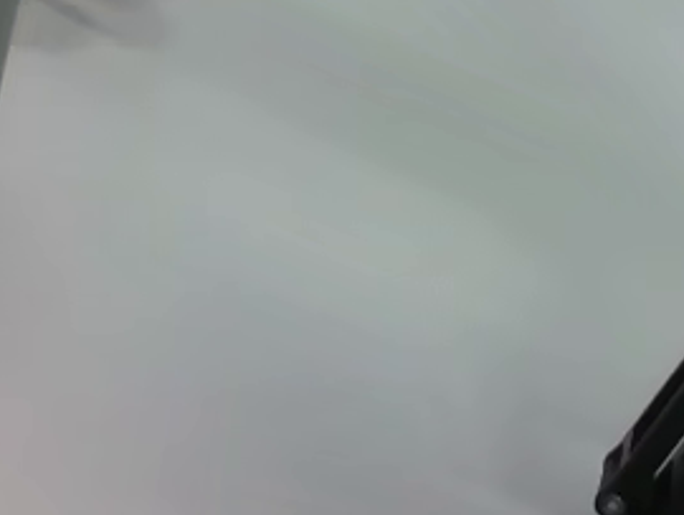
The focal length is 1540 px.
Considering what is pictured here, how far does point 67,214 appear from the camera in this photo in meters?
0.377

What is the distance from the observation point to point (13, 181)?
0.382 meters

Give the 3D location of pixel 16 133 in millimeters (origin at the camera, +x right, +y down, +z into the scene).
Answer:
(-83, -32, 395)

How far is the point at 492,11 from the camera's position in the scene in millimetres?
509

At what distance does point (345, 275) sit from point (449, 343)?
3.2cm

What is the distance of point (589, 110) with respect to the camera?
18.88 inches

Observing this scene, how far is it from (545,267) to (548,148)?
2.22 inches

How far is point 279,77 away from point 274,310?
9.8 cm

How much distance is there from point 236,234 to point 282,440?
0.067 metres

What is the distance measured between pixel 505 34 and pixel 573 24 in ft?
0.105

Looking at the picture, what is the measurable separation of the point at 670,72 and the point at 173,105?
18.1 cm

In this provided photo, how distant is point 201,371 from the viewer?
35.0cm

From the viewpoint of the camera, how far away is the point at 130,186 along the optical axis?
1.285 ft

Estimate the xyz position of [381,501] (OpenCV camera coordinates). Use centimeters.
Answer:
(0.9, 5.3, 33.7)

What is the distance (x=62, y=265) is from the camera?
364 millimetres

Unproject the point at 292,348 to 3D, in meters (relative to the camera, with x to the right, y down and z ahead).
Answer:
(-0.012, 0.021, 0.364)

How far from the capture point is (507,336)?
389 mm

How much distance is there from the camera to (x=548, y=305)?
1.320 feet
